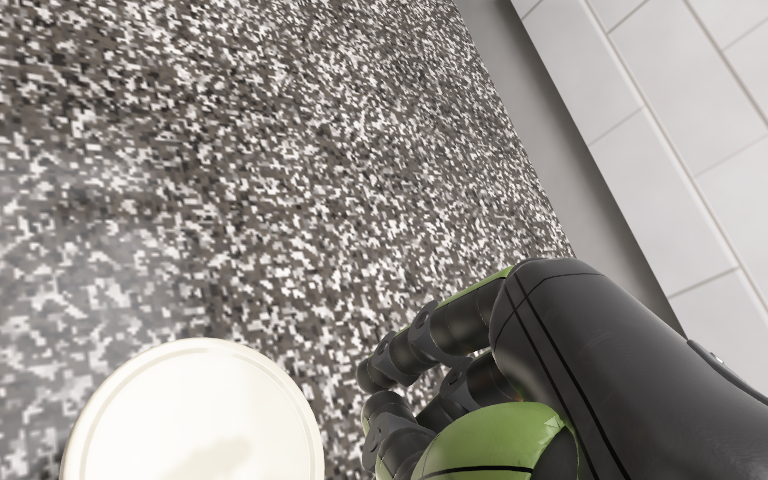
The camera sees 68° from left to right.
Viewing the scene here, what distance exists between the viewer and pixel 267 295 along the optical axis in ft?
1.245

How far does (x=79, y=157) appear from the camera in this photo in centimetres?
34.8

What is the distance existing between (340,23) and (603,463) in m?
0.570

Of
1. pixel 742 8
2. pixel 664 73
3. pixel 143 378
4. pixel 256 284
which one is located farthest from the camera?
pixel 664 73

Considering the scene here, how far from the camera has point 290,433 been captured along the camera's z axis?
0.253 m

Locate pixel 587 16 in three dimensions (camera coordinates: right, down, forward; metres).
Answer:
(0.266, -0.292, 0.743)

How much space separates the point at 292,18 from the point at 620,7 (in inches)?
16.74

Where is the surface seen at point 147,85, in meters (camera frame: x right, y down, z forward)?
(-0.168, -0.110, 0.404)

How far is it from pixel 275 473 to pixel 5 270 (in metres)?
0.180

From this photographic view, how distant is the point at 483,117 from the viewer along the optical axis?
66.6 cm

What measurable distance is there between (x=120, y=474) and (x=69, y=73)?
0.277 metres

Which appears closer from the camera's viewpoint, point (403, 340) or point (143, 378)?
point (403, 340)

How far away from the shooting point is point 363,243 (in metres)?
0.454

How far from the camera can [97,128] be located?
0.365 m

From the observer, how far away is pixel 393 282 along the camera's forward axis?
453 millimetres

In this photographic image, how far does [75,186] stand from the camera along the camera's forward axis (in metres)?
0.338

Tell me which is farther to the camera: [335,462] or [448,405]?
[335,462]

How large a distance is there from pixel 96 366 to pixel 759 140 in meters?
0.645

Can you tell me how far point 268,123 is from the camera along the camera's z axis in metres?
0.456

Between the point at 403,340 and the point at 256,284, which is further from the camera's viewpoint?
the point at 256,284

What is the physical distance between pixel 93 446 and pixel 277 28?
1.356 feet

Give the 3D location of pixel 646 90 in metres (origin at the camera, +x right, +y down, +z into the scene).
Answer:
(0.317, -0.181, 0.686)

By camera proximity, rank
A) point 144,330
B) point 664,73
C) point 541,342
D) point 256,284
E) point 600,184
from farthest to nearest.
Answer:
point 600,184 → point 664,73 → point 256,284 → point 144,330 → point 541,342
